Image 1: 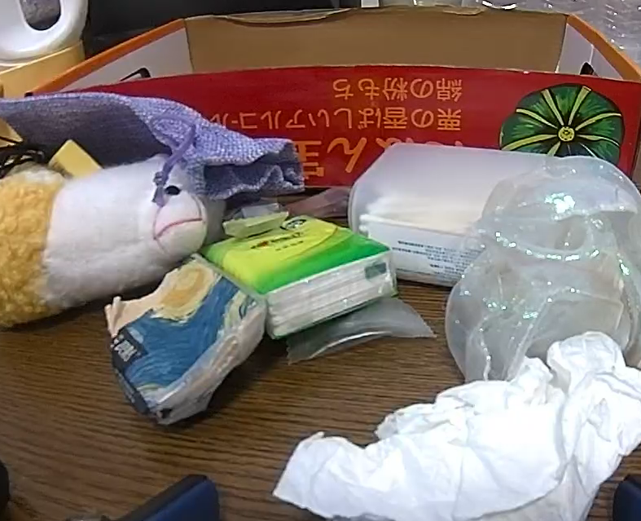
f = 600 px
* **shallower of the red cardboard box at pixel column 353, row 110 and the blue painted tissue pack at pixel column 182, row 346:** The blue painted tissue pack.
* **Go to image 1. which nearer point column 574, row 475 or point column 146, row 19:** Point column 574, row 475.
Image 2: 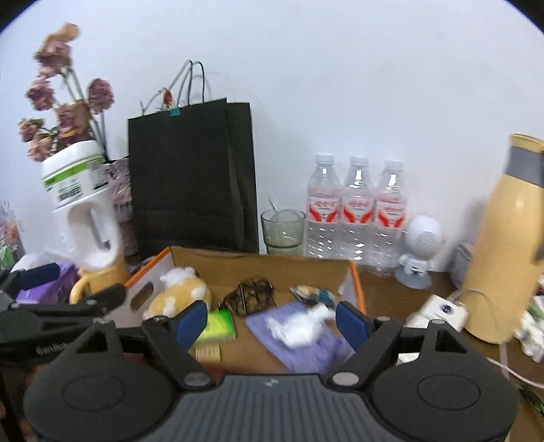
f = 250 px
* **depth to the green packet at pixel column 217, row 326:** 32.8 centimetres.
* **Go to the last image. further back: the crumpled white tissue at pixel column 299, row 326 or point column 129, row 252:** Point column 129, row 252.
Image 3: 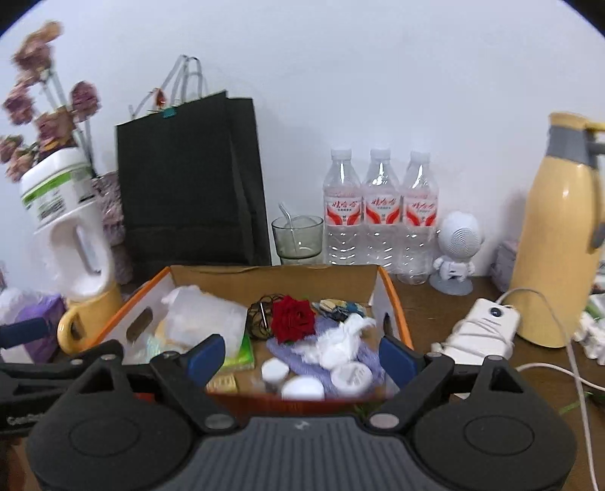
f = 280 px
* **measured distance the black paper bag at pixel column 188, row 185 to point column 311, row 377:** 32.6 centimetres.
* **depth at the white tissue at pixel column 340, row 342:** 28.6 centimetres.
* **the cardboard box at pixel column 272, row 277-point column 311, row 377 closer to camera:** Point column 311, row 377.
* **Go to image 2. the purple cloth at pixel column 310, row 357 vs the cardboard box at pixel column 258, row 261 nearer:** The purple cloth.
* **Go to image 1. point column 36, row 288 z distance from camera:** 21.9 centimetres.
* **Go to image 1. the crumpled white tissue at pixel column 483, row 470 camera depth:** 11.8 centimetres.
